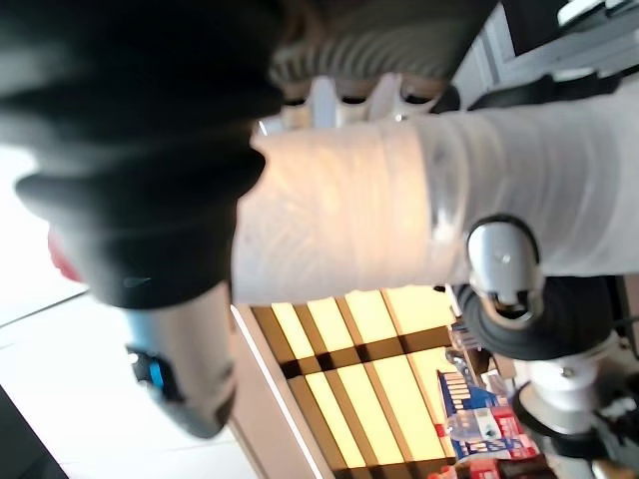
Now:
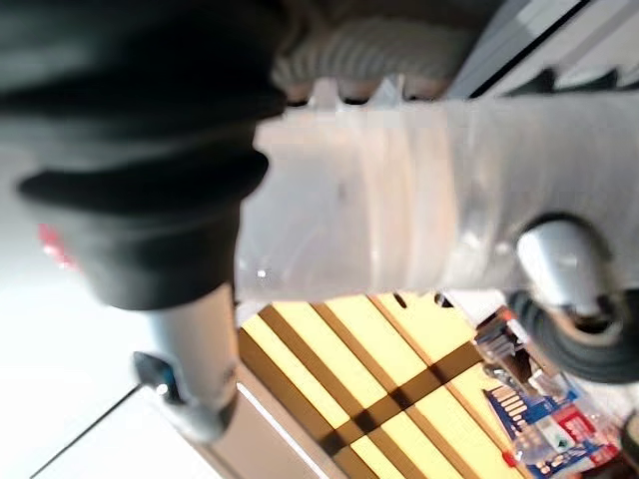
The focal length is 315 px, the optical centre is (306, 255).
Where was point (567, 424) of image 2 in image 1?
[501, 420]
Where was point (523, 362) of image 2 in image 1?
[483, 358]
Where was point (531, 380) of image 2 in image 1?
[484, 376]
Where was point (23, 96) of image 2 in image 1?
on the gripper
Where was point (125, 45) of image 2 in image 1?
on the gripper
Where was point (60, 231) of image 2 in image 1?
on the gripper
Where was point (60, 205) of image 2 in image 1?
on the gripper
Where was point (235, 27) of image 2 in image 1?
on the gripper
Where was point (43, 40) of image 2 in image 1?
on the gripper
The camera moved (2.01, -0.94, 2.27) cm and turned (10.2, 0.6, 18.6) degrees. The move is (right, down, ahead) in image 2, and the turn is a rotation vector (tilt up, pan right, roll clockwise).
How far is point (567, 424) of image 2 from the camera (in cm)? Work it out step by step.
Match in image 1: (501, 420)
Lens distortion: small
With the camera's turn undone = (501, 420) rotated by (-10.2, -0.6, -18.6) degrees = (571, 416)
Parallax in y = 416 - 424 = -8 px, too small to triangulate
Depth by eye ≈ 68.4 cm
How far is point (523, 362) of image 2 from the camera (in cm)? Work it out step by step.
Match in image 1: (483, 358)
Lens distortion: small
With the camera's turn undone = (483, 358) rotated by (-10.2, -0.6, -18.6) degrees = (523, 355)
Parallax in y = 355 - 362 = -7 px, too small to triangulate
Depth by eye ≈ 83.6 cm
